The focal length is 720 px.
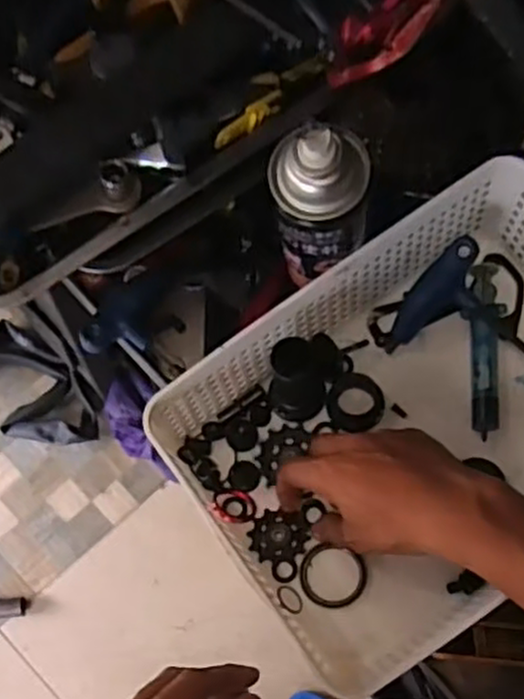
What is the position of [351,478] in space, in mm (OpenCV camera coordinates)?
(57, 83, 452)

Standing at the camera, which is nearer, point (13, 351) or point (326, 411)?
point (326, 411)

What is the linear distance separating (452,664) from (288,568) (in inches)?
5.81

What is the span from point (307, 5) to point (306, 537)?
0.391 m

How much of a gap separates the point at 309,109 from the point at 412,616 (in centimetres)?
38.7

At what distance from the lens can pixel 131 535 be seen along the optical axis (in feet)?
4.662

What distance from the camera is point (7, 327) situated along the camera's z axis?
152.0 centimetres

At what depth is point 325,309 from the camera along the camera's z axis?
1.817ft

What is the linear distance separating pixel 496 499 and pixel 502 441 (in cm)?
14.8

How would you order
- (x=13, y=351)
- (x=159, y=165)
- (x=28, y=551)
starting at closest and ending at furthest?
(x=159, y=165), (x=28, y=551), (x=13, y=351)

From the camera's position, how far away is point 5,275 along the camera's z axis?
559 mm

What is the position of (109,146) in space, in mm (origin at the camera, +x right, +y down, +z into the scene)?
(-105, -131, 578)

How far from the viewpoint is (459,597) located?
49.8cm

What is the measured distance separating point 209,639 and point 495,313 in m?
1.018

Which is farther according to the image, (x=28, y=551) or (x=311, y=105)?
(x=28, y=551)

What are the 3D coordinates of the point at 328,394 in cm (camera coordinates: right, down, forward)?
(5.2, 3.9, 56.7)

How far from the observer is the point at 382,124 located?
55.3 centimetres

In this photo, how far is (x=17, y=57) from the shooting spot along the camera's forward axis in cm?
64.0

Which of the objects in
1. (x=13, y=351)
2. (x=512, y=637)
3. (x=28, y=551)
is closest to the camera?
(x=512, y=637)

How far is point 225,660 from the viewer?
4.372 feet

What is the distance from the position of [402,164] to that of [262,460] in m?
0.231

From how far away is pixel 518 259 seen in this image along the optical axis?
59.7 centimetres
